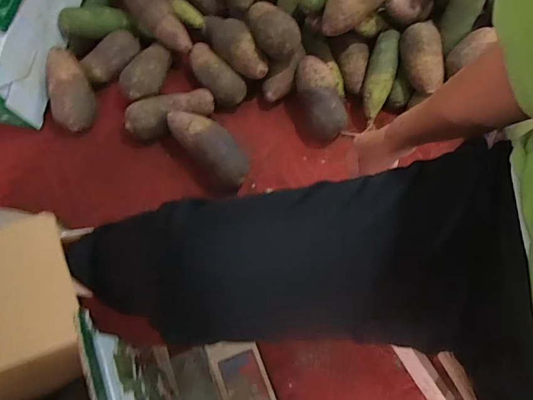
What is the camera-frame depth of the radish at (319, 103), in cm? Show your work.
Edge pixels: (304, 56), (334, 139)
Physical size across the view ≈ 16.9 cm
Size in the image = sqrt((334 - 304)^2 + (139 - 56)^2) = 88 px
Focal length ≈ 390 px
Distance from the camera = focal length * physical size / size in the image = 390 * 16.9 / 88 = 74.9 cm
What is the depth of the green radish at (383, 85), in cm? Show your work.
Edge pixels: (391, 29), (368, 129)
Physical size across the view ≈ 19.5 cm
Size in the image = sqrt((391 - 368)^2 + (129 - 29)^2) = 103 px
Distance from the camera = focal length * physical size / size in the image = 390 * 19.5 / 103 = 73.8 cm
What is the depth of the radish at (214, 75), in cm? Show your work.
Edge pixels: (193, 47), (240, 103)
Physical size across the view ≈ 14.3 cm
Size in the image = sqrt((240 - 193)^2 + (103 - 47)^2) = 73 px
Distance from the camera = focal length * physical size / size in the image = 390 * 14.3 / 73 = 76.4 cm
